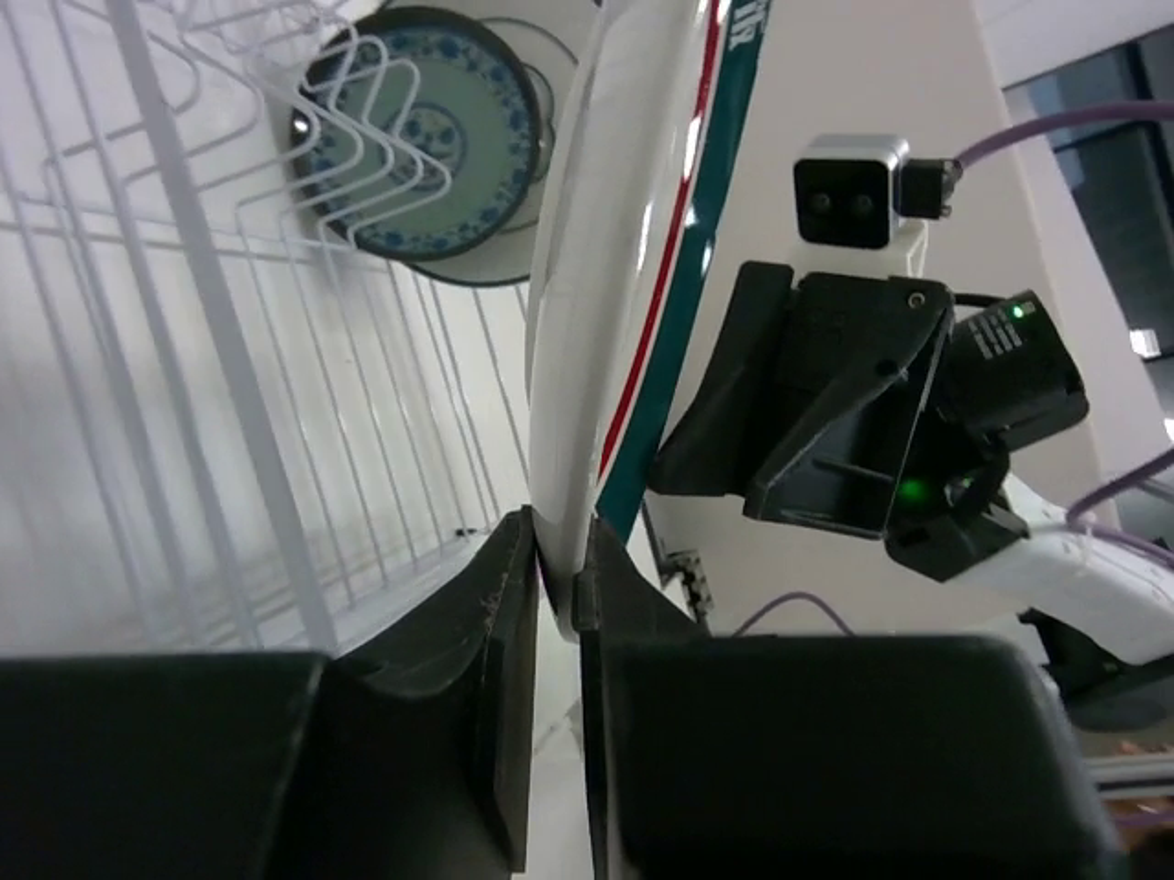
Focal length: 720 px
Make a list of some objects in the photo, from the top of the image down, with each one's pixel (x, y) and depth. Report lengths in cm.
blue patterned plate: [420, 142]; 42.6 cm
white wire dish rack: [226, 422]; 34.0 cm

